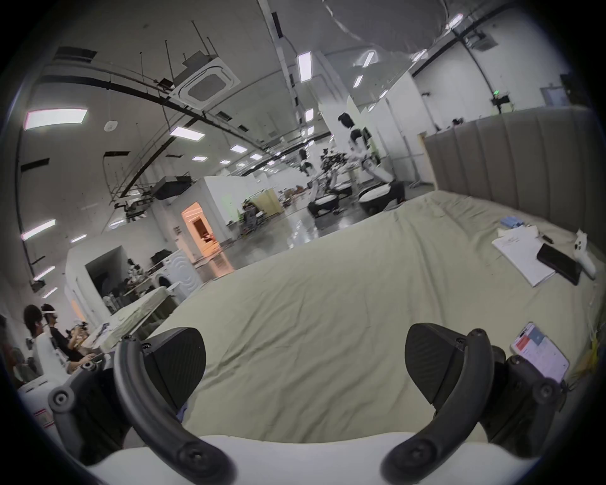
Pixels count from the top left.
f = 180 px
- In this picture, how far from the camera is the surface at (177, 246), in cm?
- Around 676.9 centimeters.
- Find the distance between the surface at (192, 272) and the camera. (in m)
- It's 2.780 meters away.
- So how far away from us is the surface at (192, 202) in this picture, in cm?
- It's 698.7 centimeters away.
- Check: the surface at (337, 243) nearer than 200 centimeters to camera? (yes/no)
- yes
